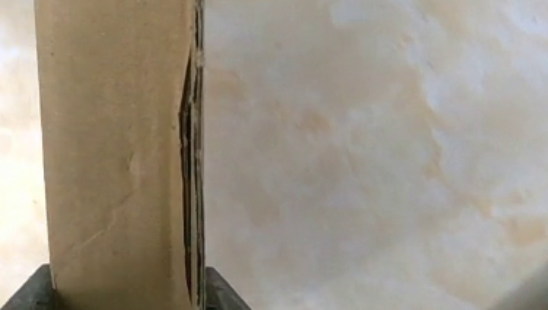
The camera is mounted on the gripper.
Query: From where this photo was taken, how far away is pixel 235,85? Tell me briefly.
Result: Its depth is about 31.8 centimetres.
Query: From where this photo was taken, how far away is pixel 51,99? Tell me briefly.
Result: Its depth is about 11.0 centimetres.
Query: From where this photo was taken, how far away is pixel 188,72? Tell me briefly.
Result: Its depth is about 11.2 centimetres.
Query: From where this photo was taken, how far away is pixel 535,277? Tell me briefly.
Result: Its depth is about 32.6 centimetres.
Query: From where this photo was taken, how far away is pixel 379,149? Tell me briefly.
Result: Its depth is about 32.2 centimetres.
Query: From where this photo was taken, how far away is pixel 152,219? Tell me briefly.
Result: Its depth is about 11.6 centimetres.
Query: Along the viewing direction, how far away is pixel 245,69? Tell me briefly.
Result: It's 31.8 centimetres away.
